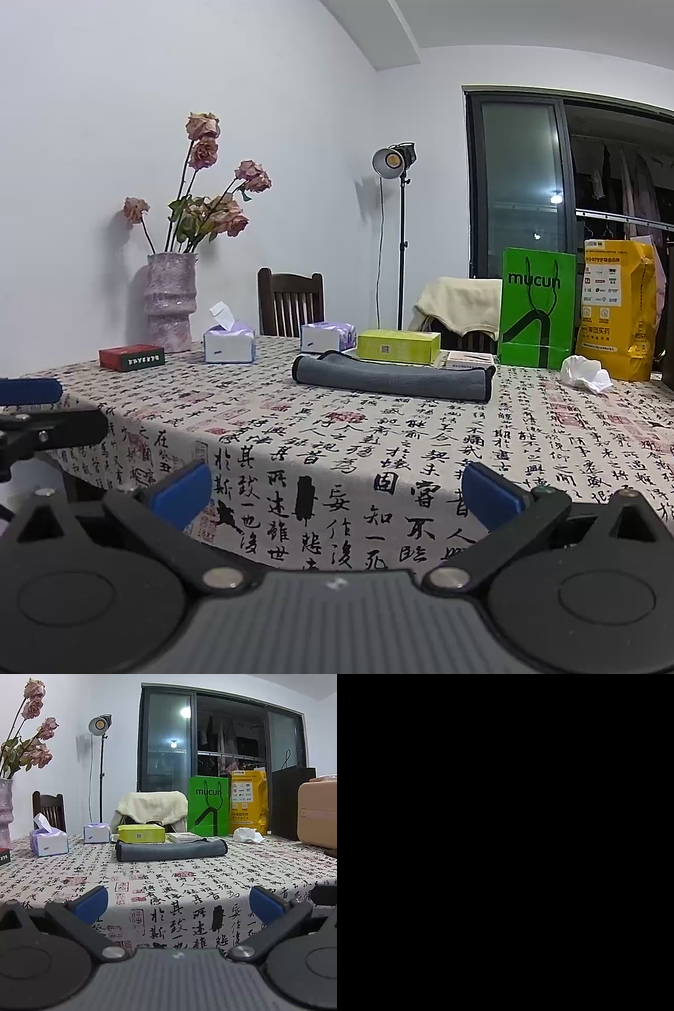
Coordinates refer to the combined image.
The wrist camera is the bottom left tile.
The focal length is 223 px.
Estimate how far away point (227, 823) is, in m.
1.008
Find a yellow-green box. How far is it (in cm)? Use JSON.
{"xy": [140, 833], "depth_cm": 79.6}
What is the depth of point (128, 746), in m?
2.228
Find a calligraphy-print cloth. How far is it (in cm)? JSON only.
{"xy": [180, 887], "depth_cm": 36.3}
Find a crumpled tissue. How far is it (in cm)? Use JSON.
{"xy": [247, 835], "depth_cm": 81.2}
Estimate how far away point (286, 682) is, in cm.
242.2
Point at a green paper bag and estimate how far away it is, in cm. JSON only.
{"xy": [208, 810], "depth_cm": 97.5}
